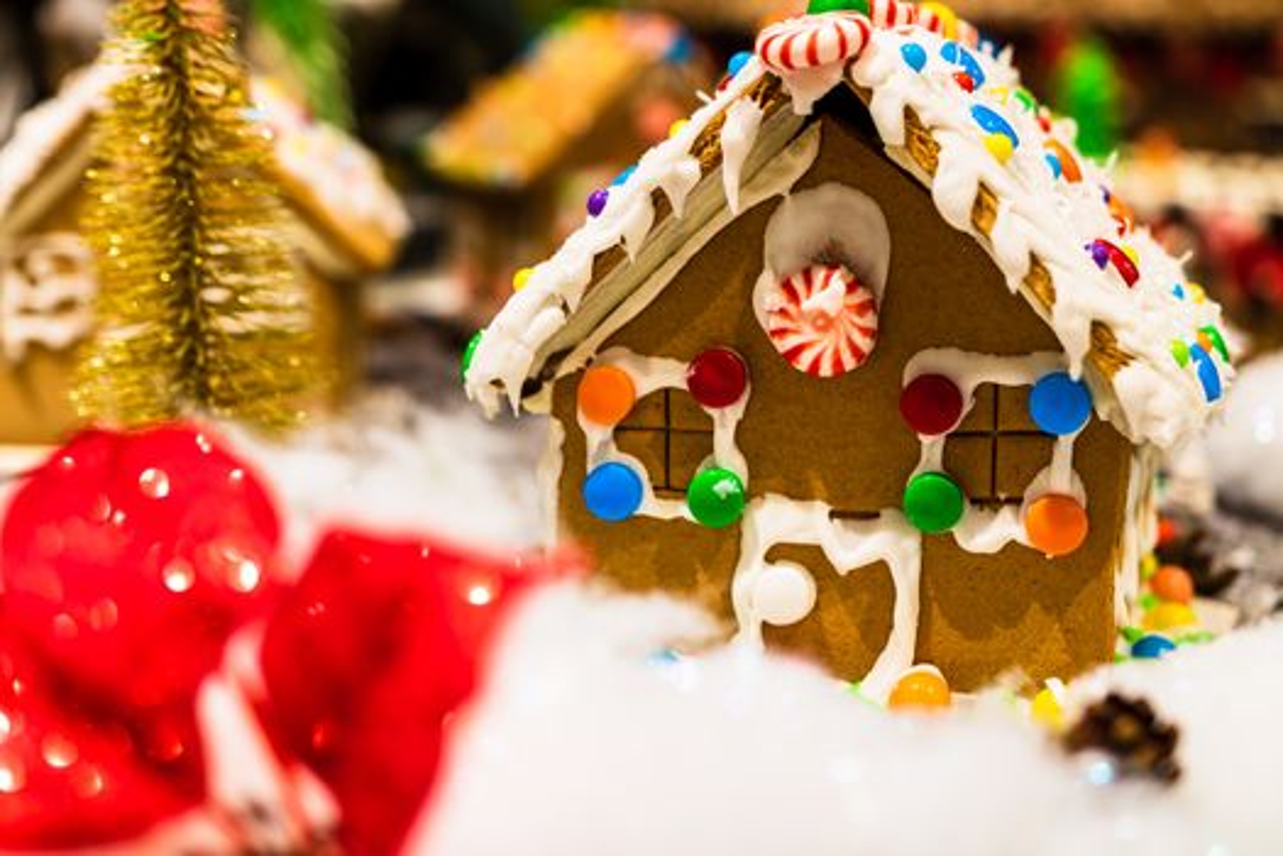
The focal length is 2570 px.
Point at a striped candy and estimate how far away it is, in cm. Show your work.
Position in the image: (822, 321)
Endpoints: (780, 282), (866, 358)
Size in pixels = sqrt((866 - 780)**2 + (358 - 282)**2) = 115 px
True size ~ 2.6 cm
Distance = focal length * true size / size in pixels = 2570 * 2.6 / 115 = 58.1 cm
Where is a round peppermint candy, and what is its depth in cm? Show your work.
Position in the image: (812, 40)
Endpoints: (758, 52), (868, 30)
Size in pixels = sqrt((868 - 758)**2 + (52 - 30)**2) = 112 px
True size ~ 2.4 cm
Distance = focal length * true size / size in pixels = 2570 * 2.4 / 112 = 55.1 cm
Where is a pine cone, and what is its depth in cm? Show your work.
Position in the image: (1127, 737)
Endpoints: (1081, 717), (1179, 764)
Size in pixels = sqrt((1179 - 1081)**2 + (764 - 717)**2) = 109 px
True size ~ 2.1 cm
Distance = focal length * true size / size in pixels = 2570 * 2.1 / 109 = 49.5 cm
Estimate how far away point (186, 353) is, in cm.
63.6
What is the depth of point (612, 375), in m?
0.611
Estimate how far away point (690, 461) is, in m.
0.618
